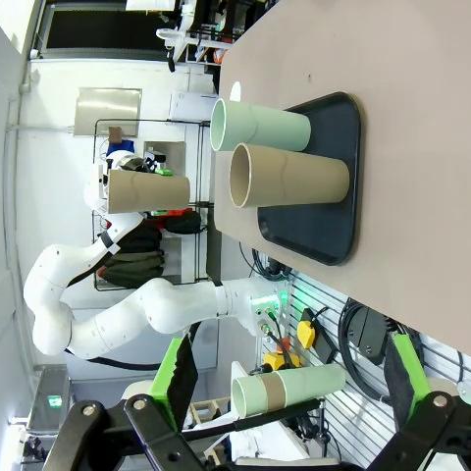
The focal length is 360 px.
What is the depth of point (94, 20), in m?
3.432
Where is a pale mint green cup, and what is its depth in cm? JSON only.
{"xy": [237, 122], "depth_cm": 51.7}
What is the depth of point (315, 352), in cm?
87.6
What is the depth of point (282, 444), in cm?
91.1
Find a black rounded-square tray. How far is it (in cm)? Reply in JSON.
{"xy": [319, 231], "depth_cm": 58.1}
